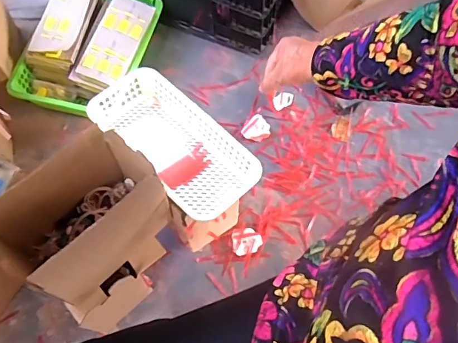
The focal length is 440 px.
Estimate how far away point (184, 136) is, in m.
0.645
